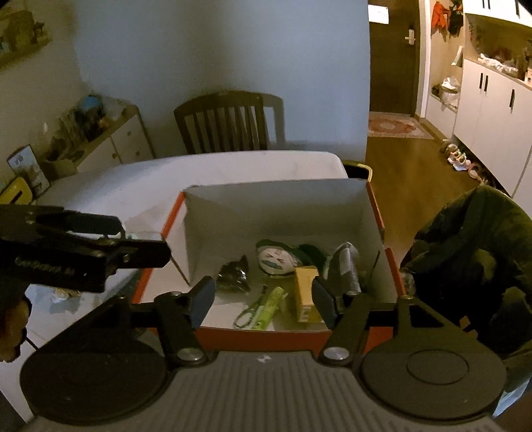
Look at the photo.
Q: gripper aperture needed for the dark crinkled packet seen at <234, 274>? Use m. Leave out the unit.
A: 0.044
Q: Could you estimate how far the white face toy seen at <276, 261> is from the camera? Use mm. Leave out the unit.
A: 323
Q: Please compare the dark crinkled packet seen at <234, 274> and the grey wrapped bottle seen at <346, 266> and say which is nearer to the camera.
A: grey wrapped bottle
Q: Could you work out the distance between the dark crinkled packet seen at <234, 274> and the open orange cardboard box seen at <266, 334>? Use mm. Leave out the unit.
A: 159
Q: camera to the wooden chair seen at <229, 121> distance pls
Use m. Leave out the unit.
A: 1.147
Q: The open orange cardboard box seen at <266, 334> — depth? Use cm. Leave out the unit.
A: 18.7
